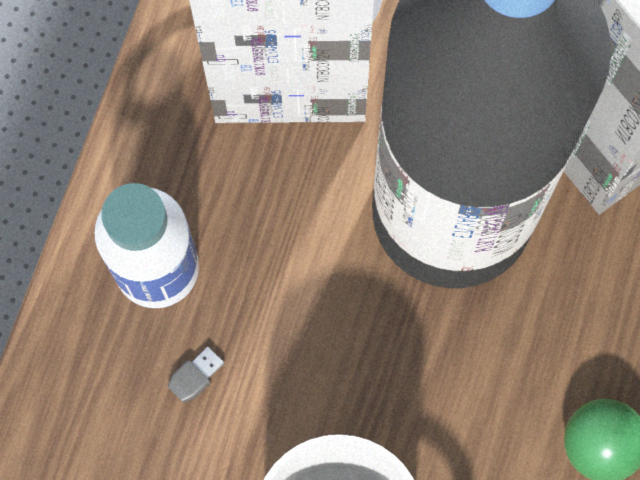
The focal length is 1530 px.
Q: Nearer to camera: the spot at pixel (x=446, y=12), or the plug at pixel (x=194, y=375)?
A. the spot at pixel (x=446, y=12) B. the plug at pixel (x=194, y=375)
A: A.
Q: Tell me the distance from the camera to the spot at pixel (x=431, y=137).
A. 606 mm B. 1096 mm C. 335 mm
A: A.
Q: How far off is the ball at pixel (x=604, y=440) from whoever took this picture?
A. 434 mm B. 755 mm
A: B.
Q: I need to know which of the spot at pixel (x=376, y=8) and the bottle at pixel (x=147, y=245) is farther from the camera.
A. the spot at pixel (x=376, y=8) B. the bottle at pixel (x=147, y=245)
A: A.
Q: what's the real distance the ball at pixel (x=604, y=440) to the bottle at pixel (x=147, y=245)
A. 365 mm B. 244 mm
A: B.
